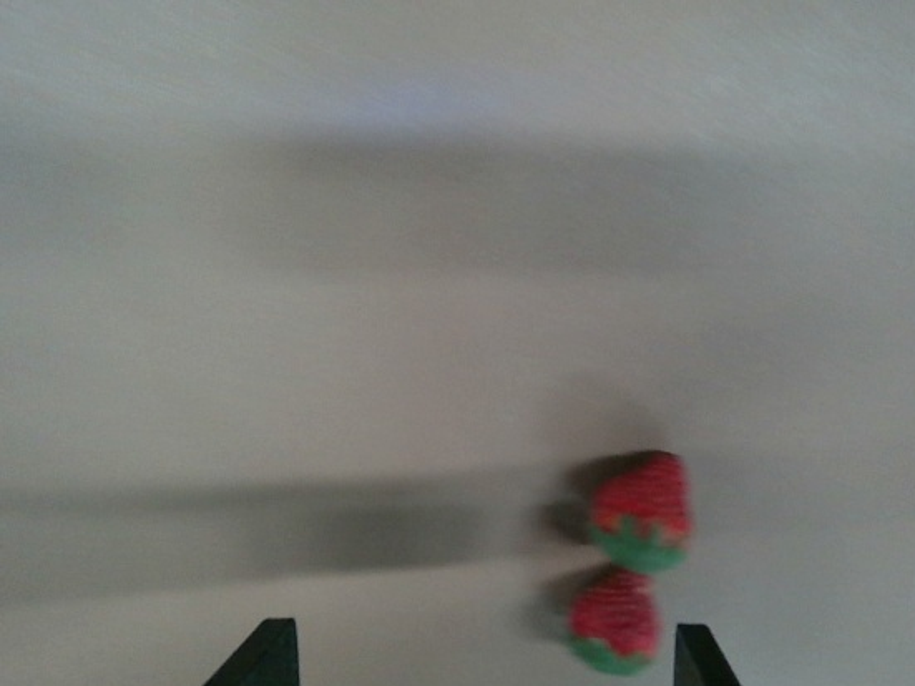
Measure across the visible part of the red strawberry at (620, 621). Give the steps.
Physical size ~ 2.9 cm
Opposite edges: (570, 621), (658, 621)
Size in the image = 658 - 570 = 88 px
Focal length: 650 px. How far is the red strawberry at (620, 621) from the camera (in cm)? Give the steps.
Depth = focal length * physical size / size in the image = 650 * 2.9 / 88 = 21.4 cm
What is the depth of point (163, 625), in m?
0.197
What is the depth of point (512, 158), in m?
0.167
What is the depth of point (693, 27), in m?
0.164
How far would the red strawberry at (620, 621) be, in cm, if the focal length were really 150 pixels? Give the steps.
Depth = focal length * physical size / size in the image = 150 * 2.9 / 88 = 4.9 cm
